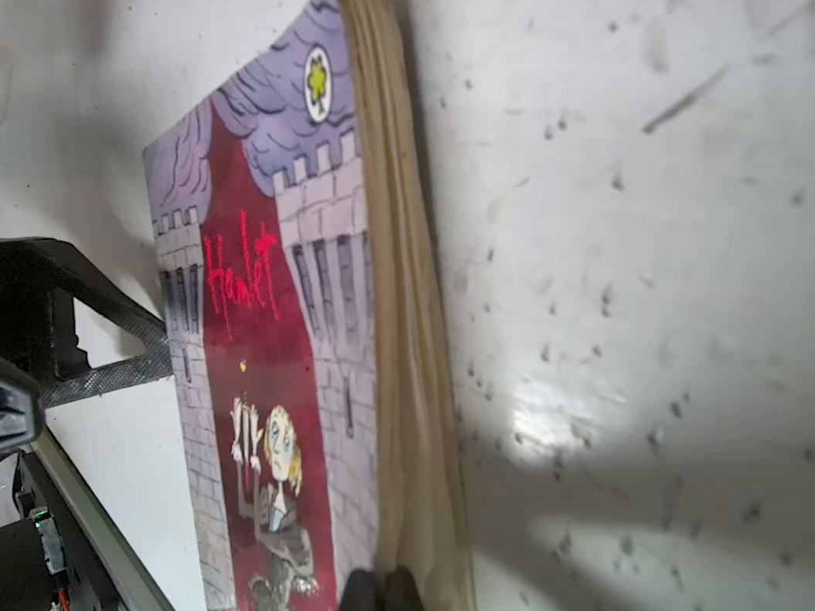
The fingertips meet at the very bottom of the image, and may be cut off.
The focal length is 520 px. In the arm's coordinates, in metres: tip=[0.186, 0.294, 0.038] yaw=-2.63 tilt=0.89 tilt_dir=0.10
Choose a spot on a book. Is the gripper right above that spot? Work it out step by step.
Book: pixel (284, 364)
Going straight down, the gripper lands at: (430, 557)
Gap right in the image ≈ -0.044 m
Gap up in the image ≈ 0.029 m
Image right, in the arm's axes = (cos(yaw), sin(yaw)) = (cos(-2.63), sin(-2.63)) = (-0.872, -0.490)
Image up, in the arm's axes = (-sin(yaw), cos(yaw)) = (0.490, -0.872)
Move = gap right × image right + gap up × image up = -0.044 × (-0.872, -0.490) + 0.029 × (0.490, -0.872) = (0.053, -0.004) m
Goal = tip + move = (0.186, 0.294) + (0.053, -0.004) = (0.239, 0.290) m
Length of the move = √(0.053² + (-0.004)²) = 0.053 m
Lined up (within 0.02 m)? 0.053 ≥ 0.02, so no
